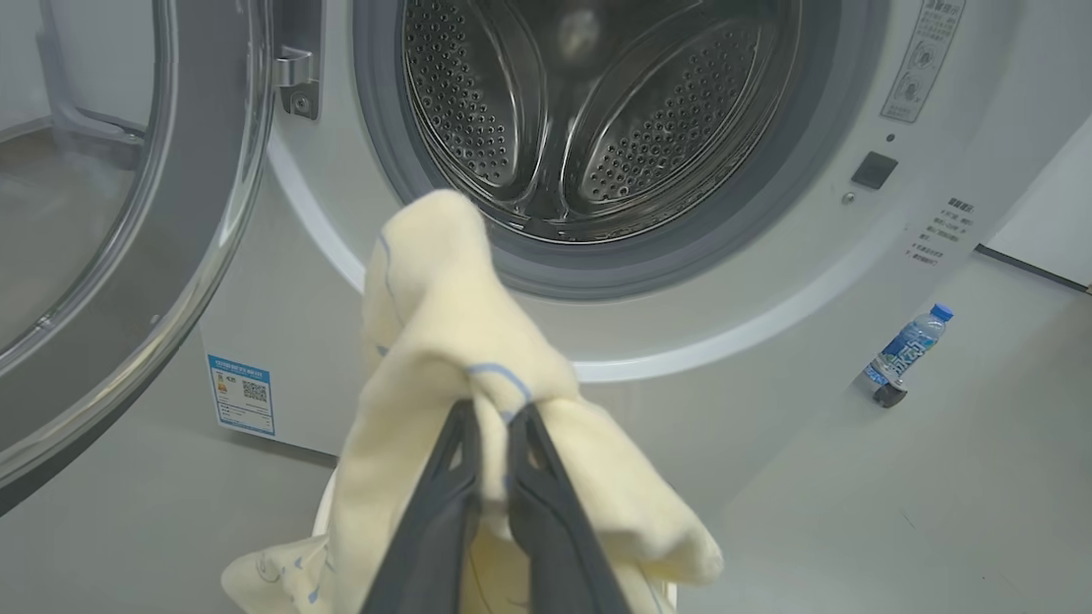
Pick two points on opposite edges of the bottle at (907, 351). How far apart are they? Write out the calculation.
Actual span ≈ 22.3 cm
Edge pixels: (877, 384), (949, 308)
Span in the image = √((949 - 877)² + (384 - 308)²) = 105 px
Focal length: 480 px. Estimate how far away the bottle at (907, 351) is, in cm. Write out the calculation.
Depth = focal length × actual span / span in the image = 480 × 22.3 / 105 = 101.9 cm
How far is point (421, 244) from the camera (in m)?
0.12
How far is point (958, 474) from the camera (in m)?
0.91
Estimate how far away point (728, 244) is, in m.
0.37
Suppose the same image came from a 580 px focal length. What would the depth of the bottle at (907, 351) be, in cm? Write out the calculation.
Depth = focal length × actual span / span in the image = 580 × 22.3 / 105 = 123.2 cm
